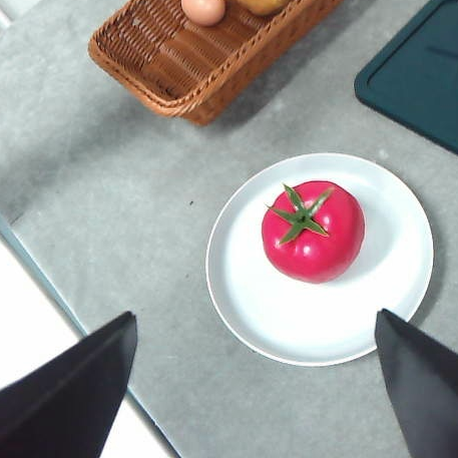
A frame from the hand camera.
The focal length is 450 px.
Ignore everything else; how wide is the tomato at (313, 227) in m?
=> about 0.07 meters
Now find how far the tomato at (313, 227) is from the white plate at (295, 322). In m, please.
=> about 0.09 meters
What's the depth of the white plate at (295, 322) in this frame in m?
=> about 0.36 meters
